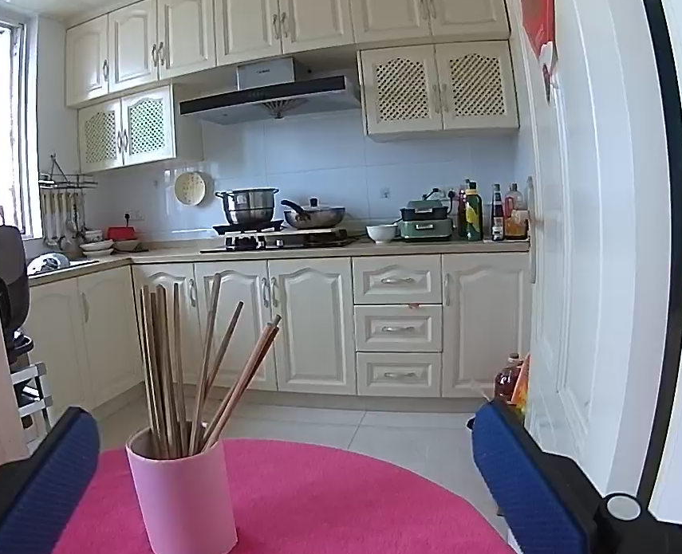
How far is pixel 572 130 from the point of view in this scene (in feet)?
2.108

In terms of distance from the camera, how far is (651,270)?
15.08 inches

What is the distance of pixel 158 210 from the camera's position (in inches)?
116.43

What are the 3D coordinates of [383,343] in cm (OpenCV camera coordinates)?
(19.4, 29.9, 223.0)

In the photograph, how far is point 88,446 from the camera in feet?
0.314

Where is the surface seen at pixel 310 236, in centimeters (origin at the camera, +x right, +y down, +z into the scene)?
(-14.8, -20.1, 242.1)

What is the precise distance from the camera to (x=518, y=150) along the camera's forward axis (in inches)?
88.25

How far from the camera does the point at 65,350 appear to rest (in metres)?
1.976

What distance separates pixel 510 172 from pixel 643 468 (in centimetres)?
217.3

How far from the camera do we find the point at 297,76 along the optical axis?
2351 millimetres

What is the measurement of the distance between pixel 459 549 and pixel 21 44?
3.255 metres

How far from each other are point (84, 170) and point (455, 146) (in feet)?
7.353

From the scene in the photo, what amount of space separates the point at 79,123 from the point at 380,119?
192.6 centimetres

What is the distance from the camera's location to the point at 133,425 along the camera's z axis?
2.162m

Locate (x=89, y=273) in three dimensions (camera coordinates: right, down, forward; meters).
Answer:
(-1.208, -0.018, 2.165)

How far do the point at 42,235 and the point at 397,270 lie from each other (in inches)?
79.44

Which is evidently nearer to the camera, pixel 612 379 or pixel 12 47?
pixel 612 379

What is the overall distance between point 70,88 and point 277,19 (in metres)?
1.440

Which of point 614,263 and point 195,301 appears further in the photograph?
point 195,301

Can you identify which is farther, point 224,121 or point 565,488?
point 224,121

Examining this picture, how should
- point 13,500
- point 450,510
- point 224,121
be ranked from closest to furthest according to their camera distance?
point 13,500, point 450,510, point 224,121

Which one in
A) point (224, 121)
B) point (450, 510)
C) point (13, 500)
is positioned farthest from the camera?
point (224, 121)

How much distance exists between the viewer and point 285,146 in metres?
2.681
